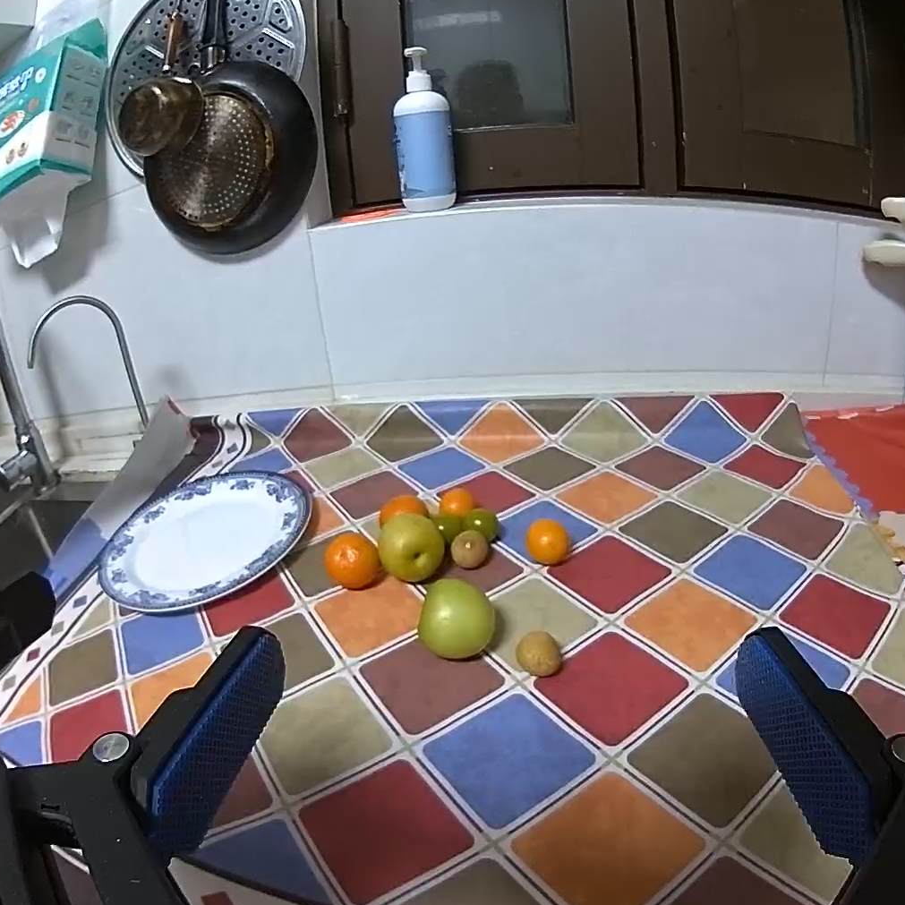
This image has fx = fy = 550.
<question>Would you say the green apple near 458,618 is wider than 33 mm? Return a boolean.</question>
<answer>true</answer>
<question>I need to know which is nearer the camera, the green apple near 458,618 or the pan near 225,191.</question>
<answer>green apple</answer>
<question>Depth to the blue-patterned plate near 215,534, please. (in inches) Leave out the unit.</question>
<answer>18</answer>
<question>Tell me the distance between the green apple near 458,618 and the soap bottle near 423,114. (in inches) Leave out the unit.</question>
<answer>19</answer>
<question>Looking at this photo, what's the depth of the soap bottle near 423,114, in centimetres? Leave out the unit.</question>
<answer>48</answer>
